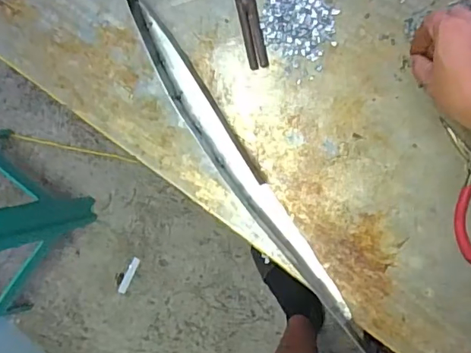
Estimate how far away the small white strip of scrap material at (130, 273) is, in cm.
133.4
